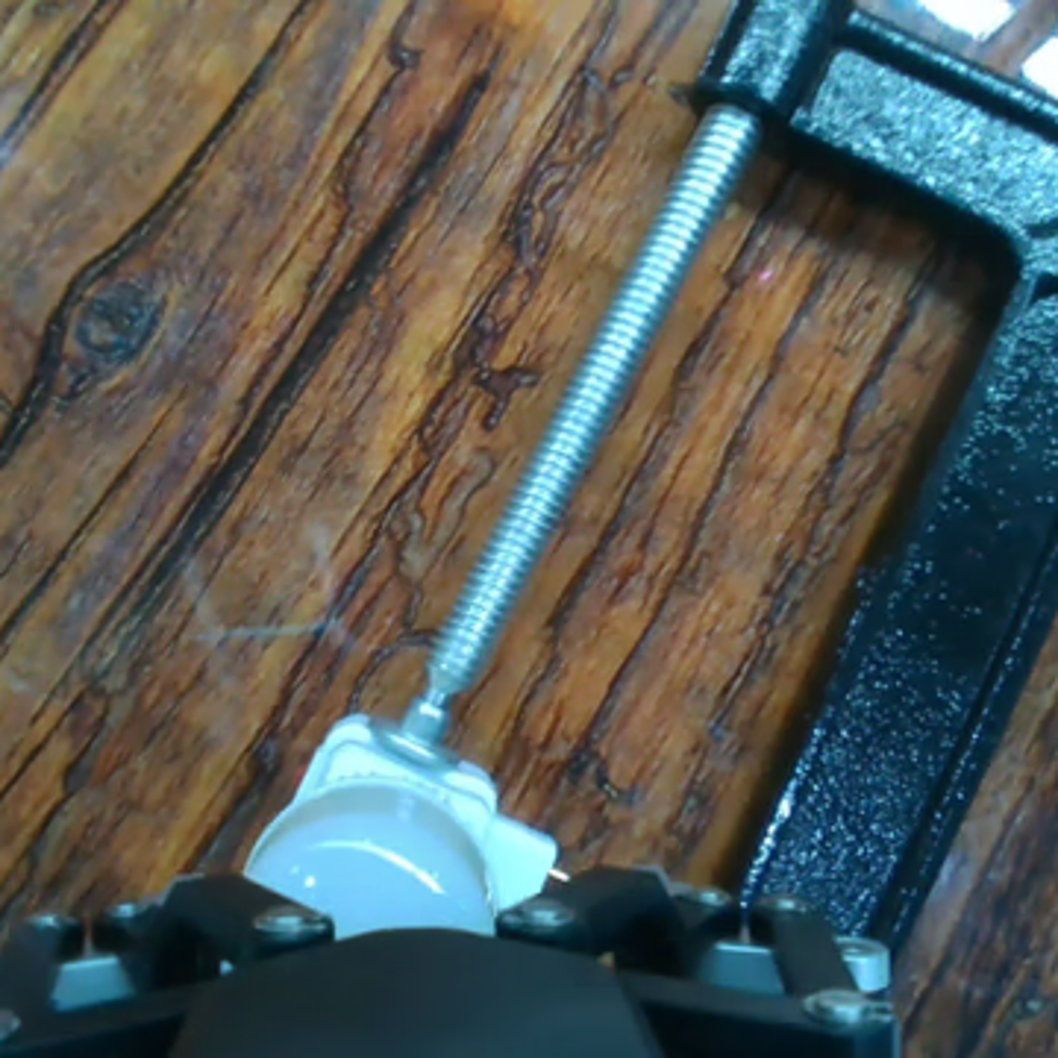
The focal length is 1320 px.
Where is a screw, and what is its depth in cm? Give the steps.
Location: (730, 127)
Endpoints: (420, 738), (739, 112)
Apparent span = √((739 − 420)² + (738 − 112)²) = 703 px
True span ≈ 17.1 cm
Distance from the camera = focal length × true span ÷ apparent span = 1320 × 17.1 ÷ 703 = 32.1 cm
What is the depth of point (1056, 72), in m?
0.347
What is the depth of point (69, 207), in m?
0.348
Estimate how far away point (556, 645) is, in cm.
34.1
